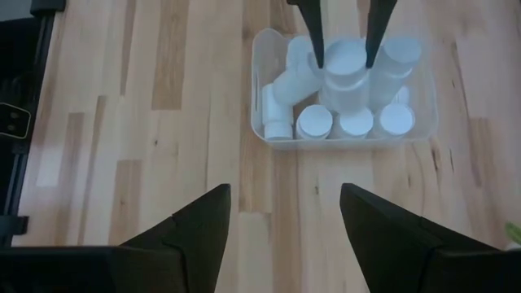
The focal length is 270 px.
Aligning the claw with the held bottle seen at <346, 59> in the gripper's frame takes 6 centimetres right and 5 centimetres up.
The gripper's remaining advance to be level with the held bottle seen at <346, 59> is 14 centimetres.
